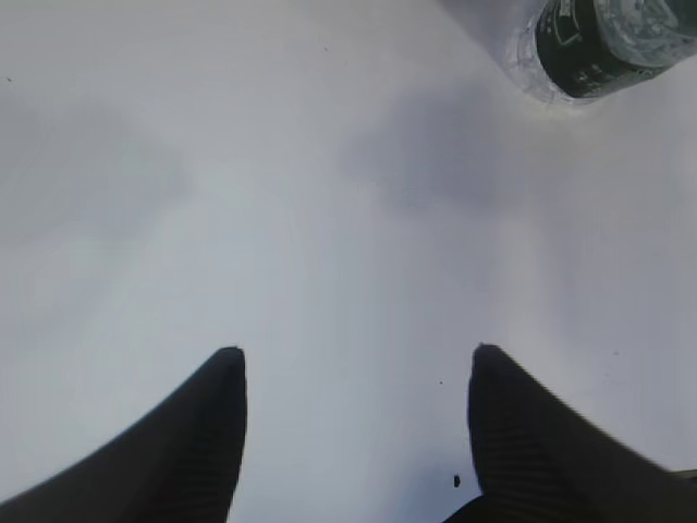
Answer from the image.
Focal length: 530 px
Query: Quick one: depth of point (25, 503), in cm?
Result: 6.5
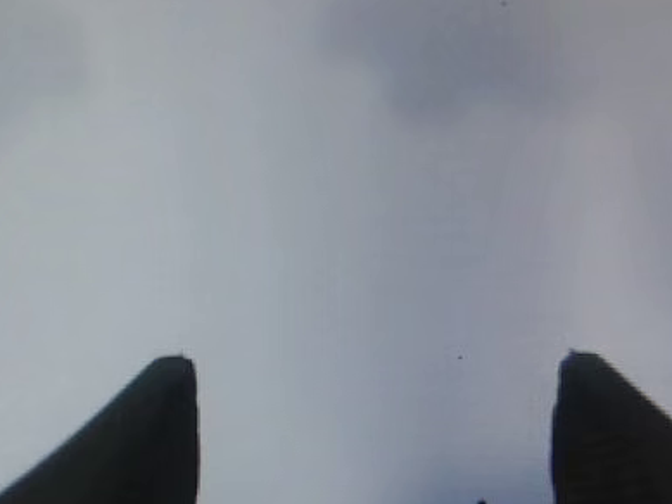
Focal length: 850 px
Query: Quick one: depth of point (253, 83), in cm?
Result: 27.2
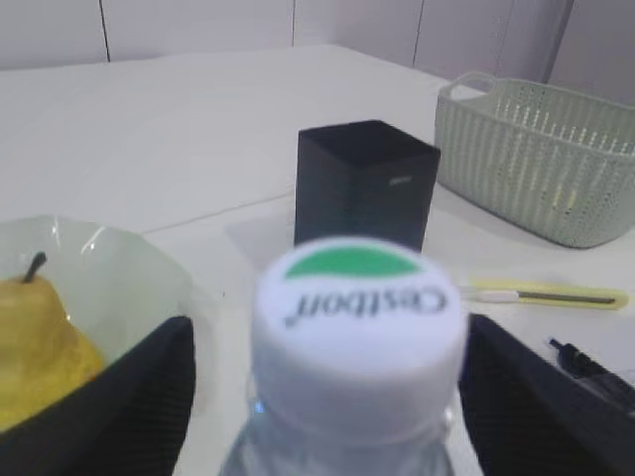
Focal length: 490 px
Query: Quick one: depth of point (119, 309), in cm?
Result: 29.5
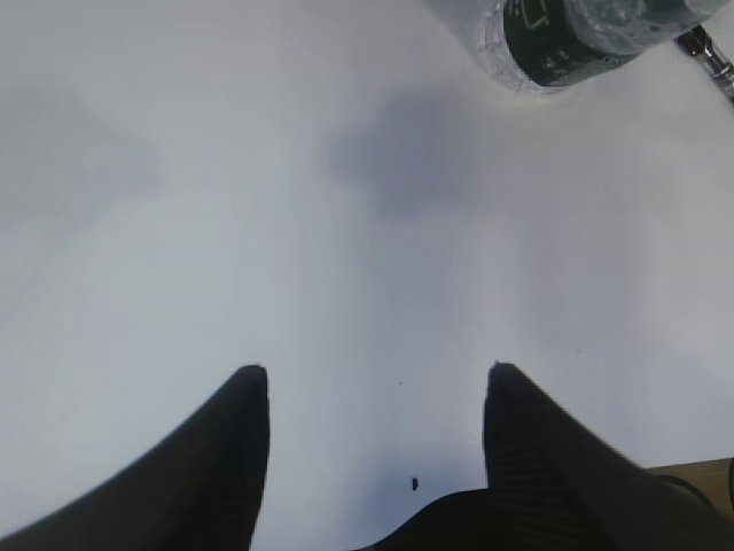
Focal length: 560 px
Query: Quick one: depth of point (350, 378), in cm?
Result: 28.1
